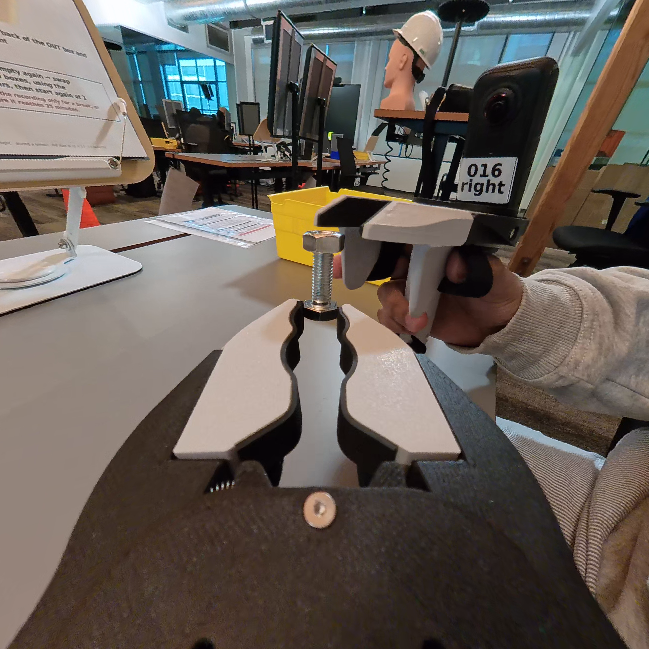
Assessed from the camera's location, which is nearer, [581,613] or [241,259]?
[581,613]

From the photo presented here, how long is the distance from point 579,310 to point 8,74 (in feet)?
1.84

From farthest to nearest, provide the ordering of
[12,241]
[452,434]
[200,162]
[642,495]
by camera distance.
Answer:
1. [200,162]
2. [12,241]
3. [642,495]
4. [452,434]

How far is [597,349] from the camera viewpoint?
0.723 ft

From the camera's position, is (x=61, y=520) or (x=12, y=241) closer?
(x=61, y=520)

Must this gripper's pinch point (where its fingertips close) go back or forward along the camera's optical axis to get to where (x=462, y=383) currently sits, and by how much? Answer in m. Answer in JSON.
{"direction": "forward", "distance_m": 0.120}

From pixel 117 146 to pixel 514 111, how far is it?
0.42 metres

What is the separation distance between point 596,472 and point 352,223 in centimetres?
36.1

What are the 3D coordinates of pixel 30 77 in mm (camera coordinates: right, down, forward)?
(-295, -248, 273)

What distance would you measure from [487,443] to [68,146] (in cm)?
44.9

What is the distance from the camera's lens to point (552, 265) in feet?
9.41

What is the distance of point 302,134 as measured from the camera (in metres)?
1.27

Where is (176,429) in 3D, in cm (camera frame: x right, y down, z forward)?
(-3.7, 2.6, 6.9)

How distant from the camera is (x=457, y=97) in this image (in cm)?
132.4

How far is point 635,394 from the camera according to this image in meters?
0.23

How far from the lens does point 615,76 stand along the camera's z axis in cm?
178.2

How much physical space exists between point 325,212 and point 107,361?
24.5 centimetres

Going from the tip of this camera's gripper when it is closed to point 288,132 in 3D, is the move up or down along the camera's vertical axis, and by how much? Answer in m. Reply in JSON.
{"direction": "up", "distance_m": 0.777}

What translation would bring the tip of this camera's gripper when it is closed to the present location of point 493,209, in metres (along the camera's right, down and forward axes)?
(0.106, -0.062, 0.025)

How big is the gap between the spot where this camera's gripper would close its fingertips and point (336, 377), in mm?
127

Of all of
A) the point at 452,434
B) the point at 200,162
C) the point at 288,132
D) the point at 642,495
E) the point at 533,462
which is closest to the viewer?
the point at 452,434

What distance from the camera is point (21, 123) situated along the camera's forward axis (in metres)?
0.27

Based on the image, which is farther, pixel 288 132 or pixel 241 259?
pixel 288 132

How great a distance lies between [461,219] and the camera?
0.412ft

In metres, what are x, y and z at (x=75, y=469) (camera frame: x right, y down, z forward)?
(-0.155, 0.090, 0.170)

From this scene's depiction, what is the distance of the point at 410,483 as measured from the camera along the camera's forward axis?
0.208 ft

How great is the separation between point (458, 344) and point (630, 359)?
0.427ft
